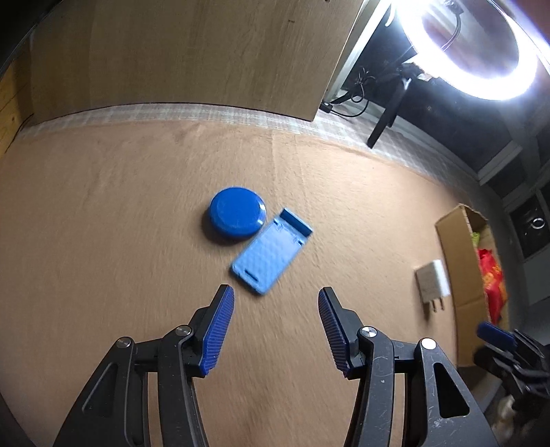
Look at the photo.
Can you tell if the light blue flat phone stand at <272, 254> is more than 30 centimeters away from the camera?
no

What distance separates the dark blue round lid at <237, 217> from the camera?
17 centimeters

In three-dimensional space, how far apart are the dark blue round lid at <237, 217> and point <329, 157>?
16 centimeters

